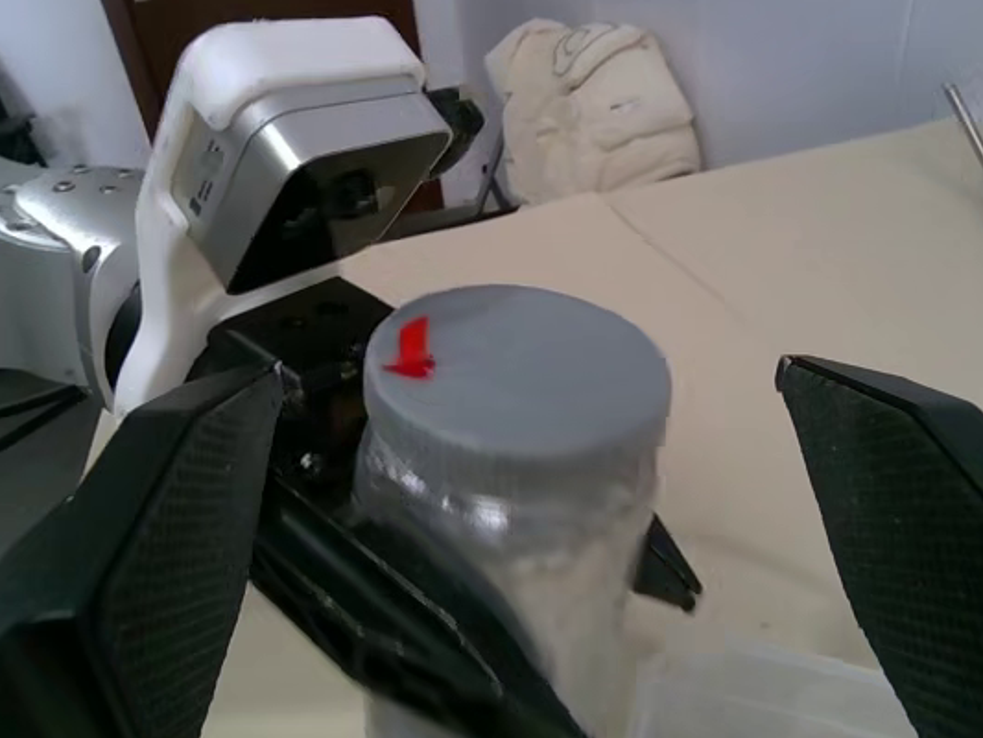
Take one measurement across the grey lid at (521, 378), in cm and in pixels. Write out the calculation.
Real size: about 4.3 cm
Edges: (366, 378), (668, 378)
Size in the image = 668 - 366 = 302 px
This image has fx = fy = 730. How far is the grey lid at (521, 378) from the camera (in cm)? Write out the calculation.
Distance = focal length * real size / size in the image = 730 * 4.3 / 302 = 10.4 cm
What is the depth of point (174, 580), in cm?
6.6
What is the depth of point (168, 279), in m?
0.140
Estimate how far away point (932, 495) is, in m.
0.070
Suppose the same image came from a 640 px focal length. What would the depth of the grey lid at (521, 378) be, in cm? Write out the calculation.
Distance = focal length * real size / size in the image = 640 * 4.3 / 302 = 9.1 cm
